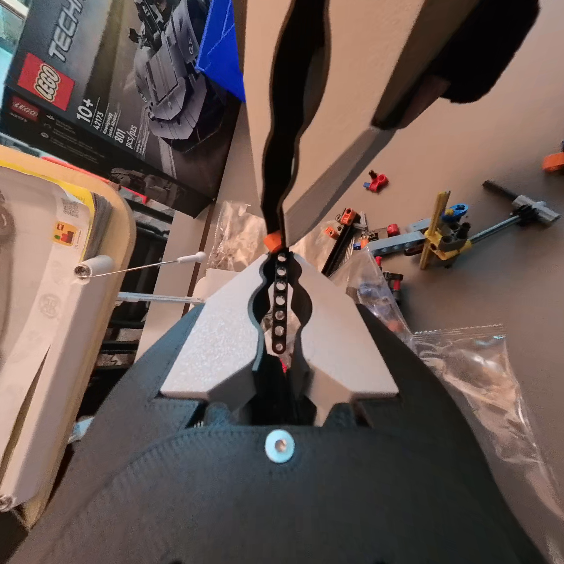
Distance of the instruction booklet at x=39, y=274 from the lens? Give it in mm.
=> 190
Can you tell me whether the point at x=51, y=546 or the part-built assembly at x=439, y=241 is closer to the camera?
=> point at x=51, y=546
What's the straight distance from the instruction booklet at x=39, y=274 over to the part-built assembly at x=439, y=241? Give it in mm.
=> 300
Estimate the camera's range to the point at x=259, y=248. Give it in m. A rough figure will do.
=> 0.31
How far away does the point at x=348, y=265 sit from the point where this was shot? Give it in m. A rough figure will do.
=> 0.22
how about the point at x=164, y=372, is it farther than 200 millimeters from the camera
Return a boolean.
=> false
